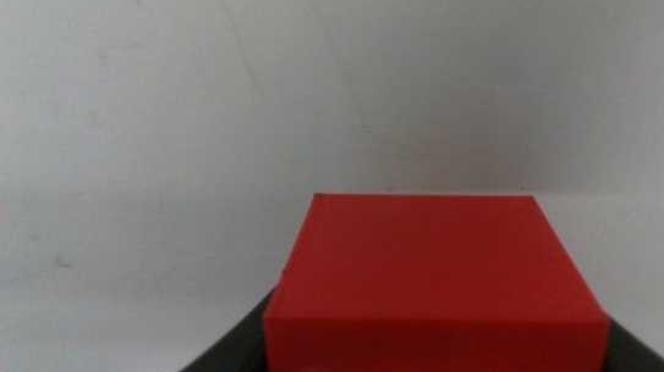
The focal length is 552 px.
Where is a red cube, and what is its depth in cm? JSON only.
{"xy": [437, 298], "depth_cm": 9.1}
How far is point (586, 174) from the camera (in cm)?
16.6
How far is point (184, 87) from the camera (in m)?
0.162
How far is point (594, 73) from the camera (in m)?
0.158
